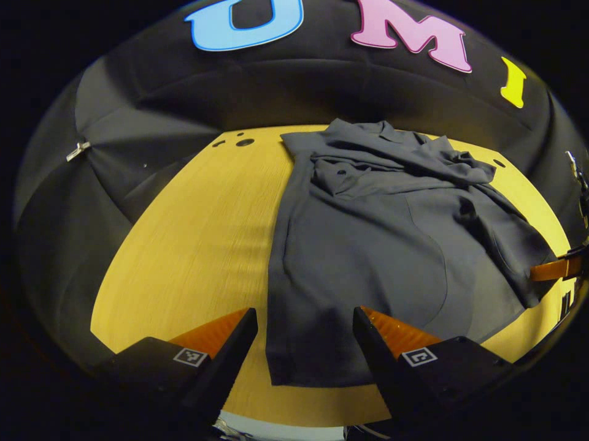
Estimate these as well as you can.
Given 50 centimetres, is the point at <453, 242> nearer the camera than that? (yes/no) Yes
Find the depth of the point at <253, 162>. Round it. ~42 centimetres
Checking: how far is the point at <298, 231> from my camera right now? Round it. ~26 centimetres
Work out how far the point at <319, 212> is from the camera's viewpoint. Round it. ~28 centimetres
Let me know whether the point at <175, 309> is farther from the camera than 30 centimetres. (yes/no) No
